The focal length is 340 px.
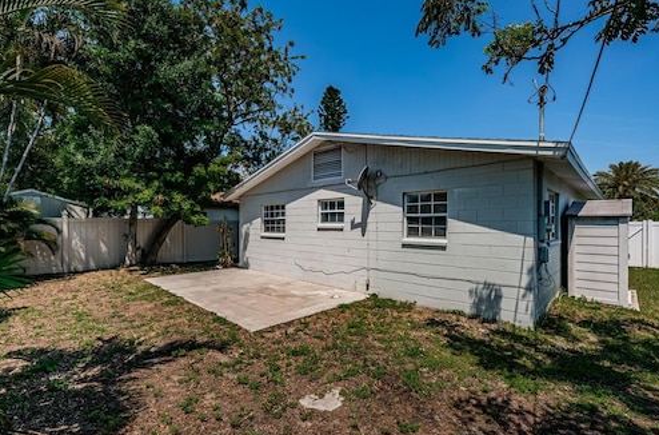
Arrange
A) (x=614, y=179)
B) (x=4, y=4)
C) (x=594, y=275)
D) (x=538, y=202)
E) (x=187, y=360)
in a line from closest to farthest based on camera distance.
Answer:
(x=4, y=4) → (x=187, y=360) → (x=538, y=202) → (x=594, y=275) → (x=614, y=179)

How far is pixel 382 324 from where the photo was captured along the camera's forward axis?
19.4ft

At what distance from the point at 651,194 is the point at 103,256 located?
3605 centimetres

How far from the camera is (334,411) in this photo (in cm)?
340

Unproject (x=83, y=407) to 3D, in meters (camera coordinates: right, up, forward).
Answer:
(-2.48, -1.92, 3.46)

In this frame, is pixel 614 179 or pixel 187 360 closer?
pixel 187 360

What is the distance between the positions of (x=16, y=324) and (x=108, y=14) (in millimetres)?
6059

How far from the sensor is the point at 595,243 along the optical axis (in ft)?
24.4

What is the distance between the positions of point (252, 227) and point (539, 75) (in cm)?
970

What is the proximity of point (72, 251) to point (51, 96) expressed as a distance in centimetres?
1133

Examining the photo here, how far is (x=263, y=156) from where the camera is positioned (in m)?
17.6

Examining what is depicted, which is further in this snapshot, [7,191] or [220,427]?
[7,191]

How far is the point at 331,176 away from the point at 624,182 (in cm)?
2842

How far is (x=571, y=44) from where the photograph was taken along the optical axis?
4117 millimetres

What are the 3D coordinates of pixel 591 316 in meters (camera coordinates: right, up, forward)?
(5.05, -1.91, 6.45)

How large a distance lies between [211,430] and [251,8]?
17.0 meters

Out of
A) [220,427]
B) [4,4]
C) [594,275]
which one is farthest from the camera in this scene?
[594,275]

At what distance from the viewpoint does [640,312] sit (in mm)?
6714

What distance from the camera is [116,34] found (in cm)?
298

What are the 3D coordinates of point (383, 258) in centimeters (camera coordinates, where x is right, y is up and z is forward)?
(125, -94, 778)

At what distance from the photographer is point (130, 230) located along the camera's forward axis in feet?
41.4

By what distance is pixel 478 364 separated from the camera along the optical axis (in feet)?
14.4

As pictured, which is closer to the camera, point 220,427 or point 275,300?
point 220,427
